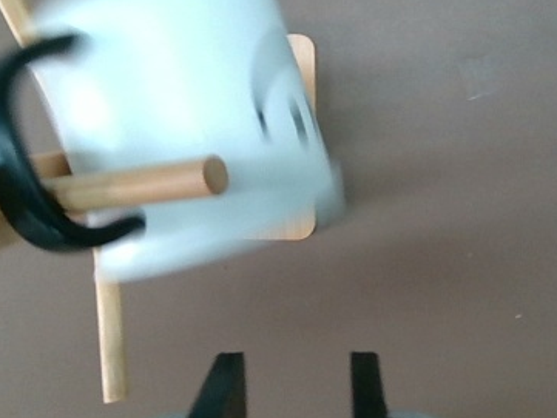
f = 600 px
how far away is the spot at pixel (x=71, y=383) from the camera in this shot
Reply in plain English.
About 54.0 cm.
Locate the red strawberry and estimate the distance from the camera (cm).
There isn't a red strawberry in this view.
